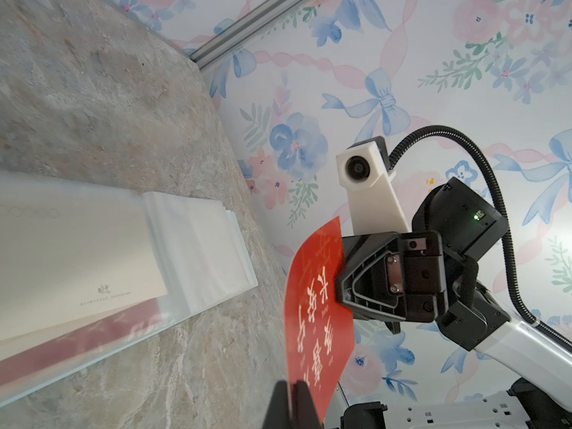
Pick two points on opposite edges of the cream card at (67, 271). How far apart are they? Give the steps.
Actual size ≈ 9.6 cm
Edge pixels: (46, 193), (80, 318)
Size in pixels = √((80 - 46)² + (318 - 193)²) = 130 px
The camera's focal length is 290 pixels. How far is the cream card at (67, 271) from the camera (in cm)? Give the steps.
Depth = focal length × actual size / size in pixels = 290 × 9.6 / 130 = 21.4 cm
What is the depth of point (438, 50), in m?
0.618
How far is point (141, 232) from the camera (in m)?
0.304
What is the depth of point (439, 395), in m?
0.754
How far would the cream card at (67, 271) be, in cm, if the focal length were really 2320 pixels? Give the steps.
Depth = focal length × actual size / size in pixels = 2320 × 9.6 / 130 = 171.3 cm
